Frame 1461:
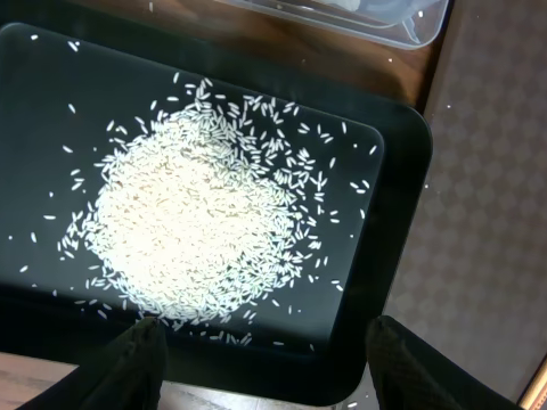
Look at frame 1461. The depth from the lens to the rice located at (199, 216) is 23.6 cm.
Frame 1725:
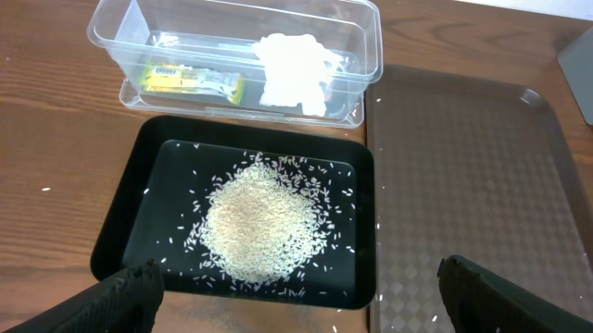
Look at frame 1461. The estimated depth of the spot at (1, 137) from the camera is 21.4 cm.
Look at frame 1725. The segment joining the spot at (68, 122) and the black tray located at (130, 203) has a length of 15.2 cm.
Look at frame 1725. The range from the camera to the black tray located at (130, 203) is 32.5 cm.
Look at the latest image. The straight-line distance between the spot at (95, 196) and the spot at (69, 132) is 9.8 cm.
